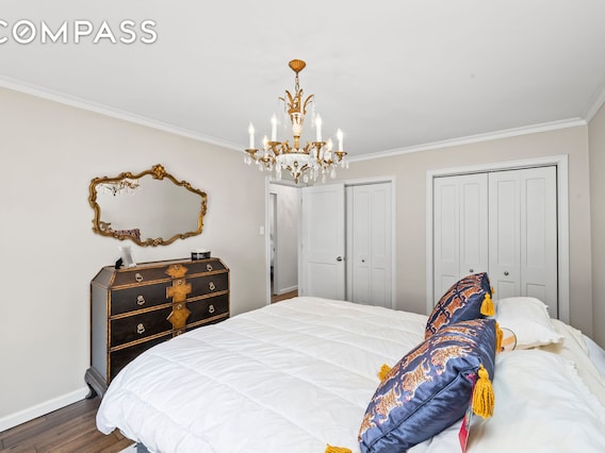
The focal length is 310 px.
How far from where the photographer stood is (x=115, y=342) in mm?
2423

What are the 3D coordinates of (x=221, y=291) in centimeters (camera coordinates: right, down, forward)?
(-83, 67, 320)

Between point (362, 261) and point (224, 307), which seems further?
point (362, 261)

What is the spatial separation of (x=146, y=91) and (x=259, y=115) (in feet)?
2.99

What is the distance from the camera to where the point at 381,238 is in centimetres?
428

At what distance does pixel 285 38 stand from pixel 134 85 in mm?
1294

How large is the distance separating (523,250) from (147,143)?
4.05 m

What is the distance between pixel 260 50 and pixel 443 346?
1.77 m

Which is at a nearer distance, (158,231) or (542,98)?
(542,98)

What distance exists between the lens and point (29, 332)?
2.34m

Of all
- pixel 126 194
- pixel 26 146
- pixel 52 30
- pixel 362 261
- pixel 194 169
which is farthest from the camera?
pixel 362 261

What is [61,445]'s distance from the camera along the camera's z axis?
2054mm

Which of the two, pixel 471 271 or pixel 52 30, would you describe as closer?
pixel 52 30

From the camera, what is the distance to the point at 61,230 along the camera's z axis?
2.50 metres

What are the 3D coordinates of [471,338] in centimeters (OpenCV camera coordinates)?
(57, 38, 104)

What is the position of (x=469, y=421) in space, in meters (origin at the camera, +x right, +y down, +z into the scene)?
(0.44, 0.51, 0.81)

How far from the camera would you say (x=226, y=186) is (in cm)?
380

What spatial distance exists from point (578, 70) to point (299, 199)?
137 inches

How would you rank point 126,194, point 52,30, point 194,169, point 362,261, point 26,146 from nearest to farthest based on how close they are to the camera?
1. point 52,30
2. point 26,146
3. point 126,194
4. point 194,169
5. point 362,261

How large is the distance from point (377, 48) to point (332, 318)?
71.1 inches

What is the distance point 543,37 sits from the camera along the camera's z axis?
169cm

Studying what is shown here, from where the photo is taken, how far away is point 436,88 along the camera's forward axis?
2.32 metres

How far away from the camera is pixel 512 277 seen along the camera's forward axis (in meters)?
3.36
